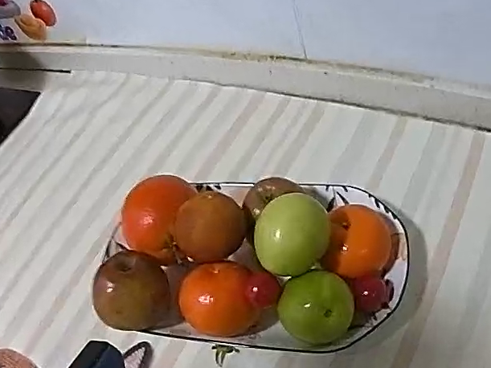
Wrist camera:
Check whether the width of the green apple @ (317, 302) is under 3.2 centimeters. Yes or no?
No
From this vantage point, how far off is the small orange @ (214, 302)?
35.3 centimeters
